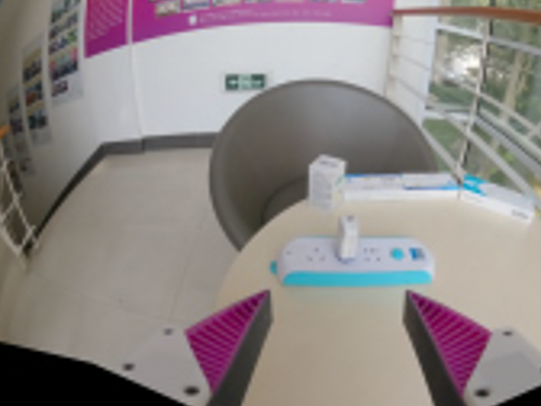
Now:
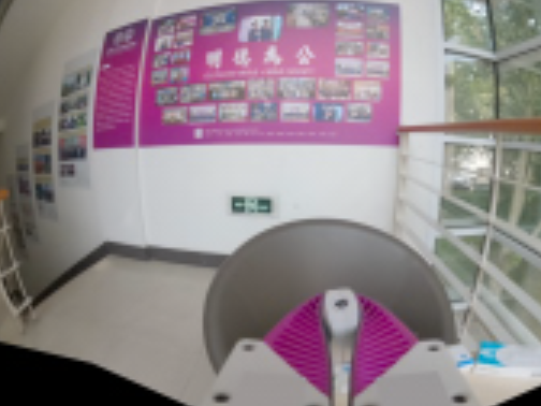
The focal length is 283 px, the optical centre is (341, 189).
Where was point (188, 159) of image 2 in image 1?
[181, 45]
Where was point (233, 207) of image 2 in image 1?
[227, 85]
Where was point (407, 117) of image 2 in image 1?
[401, 1]
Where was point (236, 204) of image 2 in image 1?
[230, 82]
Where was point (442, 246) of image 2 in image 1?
[431, 126]
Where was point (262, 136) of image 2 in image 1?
[256, 16]
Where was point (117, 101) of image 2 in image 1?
[109, 8]
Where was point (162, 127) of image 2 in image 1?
[156, 20]
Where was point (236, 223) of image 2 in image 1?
[230, 100]
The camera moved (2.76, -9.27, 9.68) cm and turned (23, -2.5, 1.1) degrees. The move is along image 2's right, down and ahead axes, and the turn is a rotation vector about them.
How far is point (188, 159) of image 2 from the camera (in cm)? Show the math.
Match in image 1: (181, 45)
Lens distortion: too large to triangulate
Depth ≈ 205.6 cm
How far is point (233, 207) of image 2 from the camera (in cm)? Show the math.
Match in image 1: (227, 85)
Lens distortion: too large to triangulate
Depth ≈ 216.3 cm
